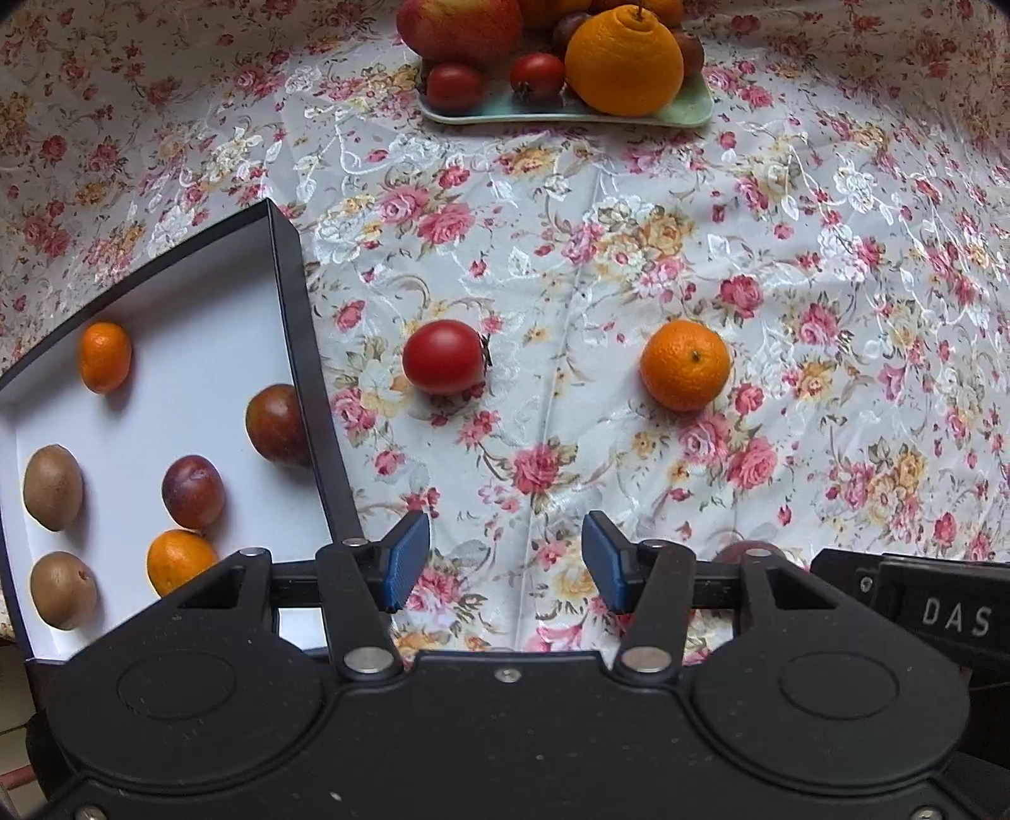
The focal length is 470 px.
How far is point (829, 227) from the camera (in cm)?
22.4
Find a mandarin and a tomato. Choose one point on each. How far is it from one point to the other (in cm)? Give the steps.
Mandarin: pixel (685, 360), depth ≈ 18.6 cm
Tomato: pixel (443, 354), depth ≈ 19.4 cm
Offset in the image plane ≈ 10.0 cm
Depth offset = 19.4 - 18.6 = 0.8 cm
Total distance = √(offset in the image plane² + depth offset²) = √(10.0² + 0.8²) = 10.0 cm
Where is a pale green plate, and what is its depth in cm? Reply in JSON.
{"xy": [692, 109], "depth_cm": 23.5}
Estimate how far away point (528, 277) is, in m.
0.224
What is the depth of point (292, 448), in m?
0.188
